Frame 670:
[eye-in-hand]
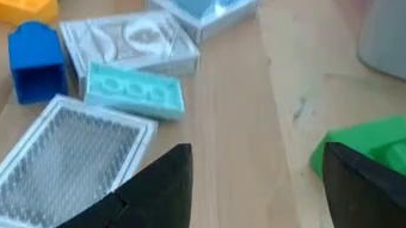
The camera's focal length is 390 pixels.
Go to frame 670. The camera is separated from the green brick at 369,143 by 23.5 cm.
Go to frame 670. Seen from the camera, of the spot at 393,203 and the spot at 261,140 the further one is the spot at 261,140.
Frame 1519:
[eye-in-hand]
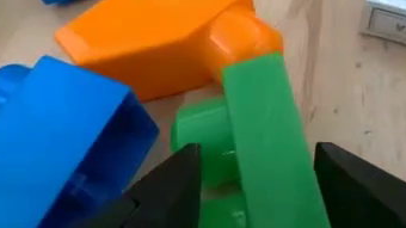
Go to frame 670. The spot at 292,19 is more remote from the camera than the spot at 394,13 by 8.6 cm.
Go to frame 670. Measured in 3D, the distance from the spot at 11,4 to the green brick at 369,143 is 28.3 cm.
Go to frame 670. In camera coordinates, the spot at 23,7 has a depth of 30.4 cm.
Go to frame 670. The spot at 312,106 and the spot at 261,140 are 5.9 cm apart.
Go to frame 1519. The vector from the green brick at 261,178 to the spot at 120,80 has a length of 6.7 cm.
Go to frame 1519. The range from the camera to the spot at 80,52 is 12.6 cm.
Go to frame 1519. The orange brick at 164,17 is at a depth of 12.6 cm.
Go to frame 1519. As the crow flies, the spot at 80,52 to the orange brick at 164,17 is 2.9 cm.
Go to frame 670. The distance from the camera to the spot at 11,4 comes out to 30.4 cm.
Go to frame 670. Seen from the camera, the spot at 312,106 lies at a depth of 29.7 cm.
